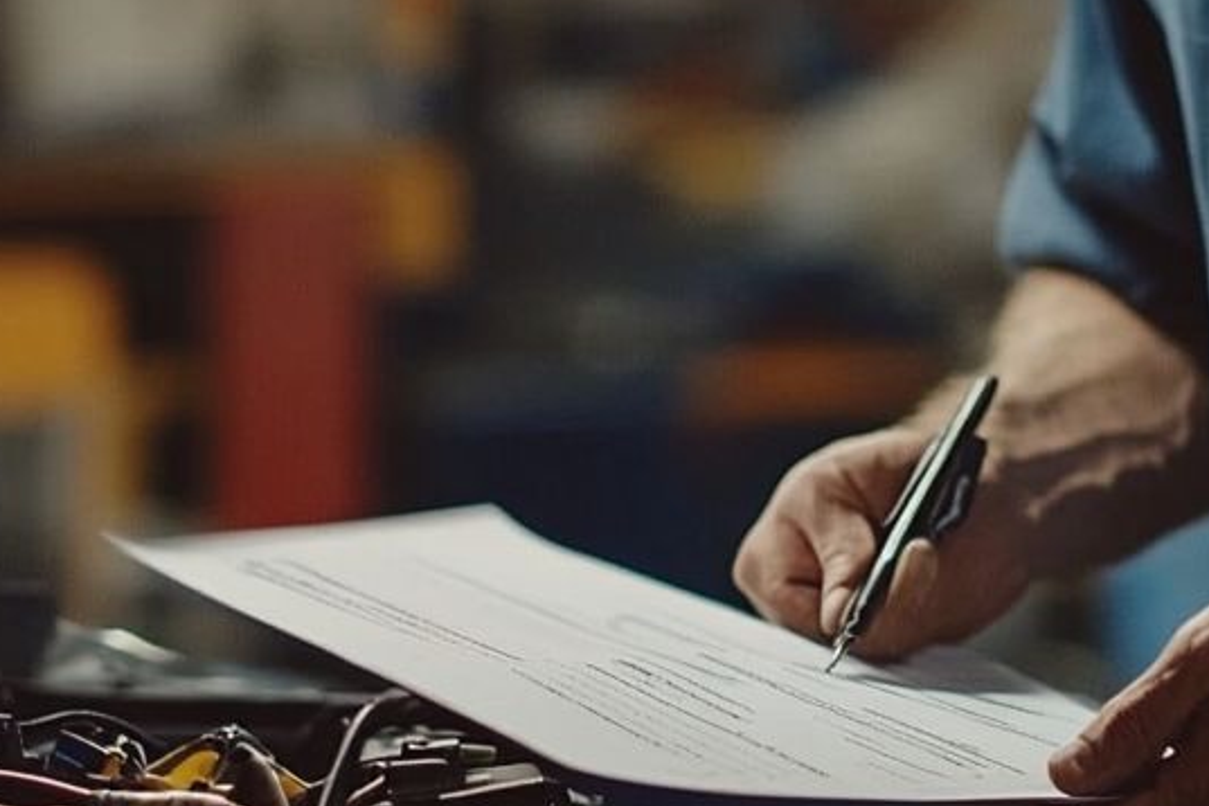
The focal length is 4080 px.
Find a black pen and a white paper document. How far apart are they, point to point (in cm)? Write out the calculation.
Black pen: pixel (924, 507), depth ≈ 137.9 cm
White paper document: pixel (624, 667), depth ≈ 122.5 cm
Offset in the image plane ≈ 11.4 cm
Depth offset = 137.9 - 122.5 = 15.4 cm
Distance = sqrt(offset in the image plane^2 + depth offset^2) = sqrt(11.4^2 + 15.4^2) = 19.2 cm
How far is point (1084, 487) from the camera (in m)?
1.531
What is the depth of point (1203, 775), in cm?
120.6
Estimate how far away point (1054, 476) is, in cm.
151.8
